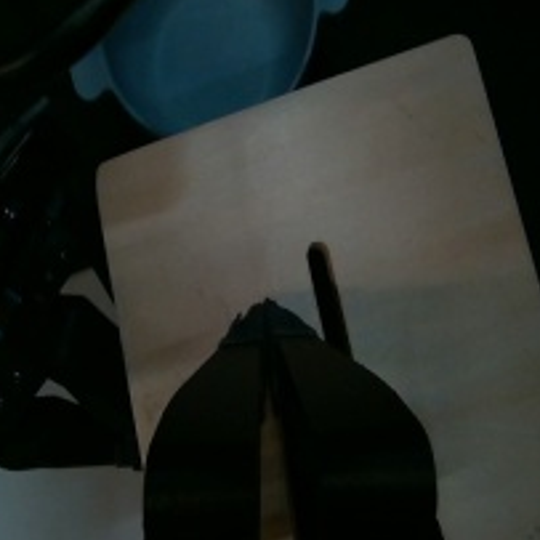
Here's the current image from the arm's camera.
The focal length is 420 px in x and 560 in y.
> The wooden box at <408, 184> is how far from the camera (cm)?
Estimated at 14.3 cm.
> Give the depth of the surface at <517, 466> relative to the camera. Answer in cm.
Roughly 13.7 cm from the viewpoint.
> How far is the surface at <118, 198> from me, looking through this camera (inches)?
About 5.5 in.
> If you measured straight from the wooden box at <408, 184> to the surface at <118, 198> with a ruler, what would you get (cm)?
I get 9.8 cm.
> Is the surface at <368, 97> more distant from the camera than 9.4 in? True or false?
false
